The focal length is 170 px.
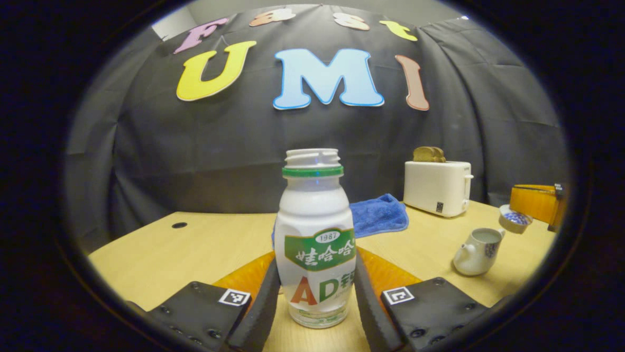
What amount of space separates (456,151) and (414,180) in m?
0.347

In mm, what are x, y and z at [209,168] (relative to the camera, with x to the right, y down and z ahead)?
(-351, -30, 496)

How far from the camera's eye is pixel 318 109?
0.487 m

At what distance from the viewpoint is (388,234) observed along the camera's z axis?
34.0cm

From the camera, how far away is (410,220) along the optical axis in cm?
38.7

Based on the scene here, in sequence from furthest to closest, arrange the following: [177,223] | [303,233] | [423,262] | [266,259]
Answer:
[177,223], [423,262], [266,259], [303,233]

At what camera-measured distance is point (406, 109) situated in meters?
0.508

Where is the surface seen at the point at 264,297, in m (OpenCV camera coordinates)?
(-0.028, 0.080, 0.071)

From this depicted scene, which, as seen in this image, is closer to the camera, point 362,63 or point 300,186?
point 300,186

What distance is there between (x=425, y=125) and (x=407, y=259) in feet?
1.827

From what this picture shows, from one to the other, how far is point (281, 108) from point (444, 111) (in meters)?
0.678

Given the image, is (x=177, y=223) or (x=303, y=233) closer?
(x=303, y=233)

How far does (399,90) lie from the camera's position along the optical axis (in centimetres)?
49.7

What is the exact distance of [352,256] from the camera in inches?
4.10

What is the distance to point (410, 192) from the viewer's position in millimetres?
487

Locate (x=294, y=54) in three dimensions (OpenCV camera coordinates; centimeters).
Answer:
(-6.9, -49.8, 45.6)

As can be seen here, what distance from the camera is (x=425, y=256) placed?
224mm

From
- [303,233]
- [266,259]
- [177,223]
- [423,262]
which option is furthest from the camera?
[177,223]

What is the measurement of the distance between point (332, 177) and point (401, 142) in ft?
1.741

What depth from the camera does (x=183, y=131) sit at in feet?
1.552

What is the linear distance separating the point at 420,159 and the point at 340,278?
1.629 feet

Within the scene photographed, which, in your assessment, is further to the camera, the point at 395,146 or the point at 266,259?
the point at 395,146

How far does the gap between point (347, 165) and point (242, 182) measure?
340mm
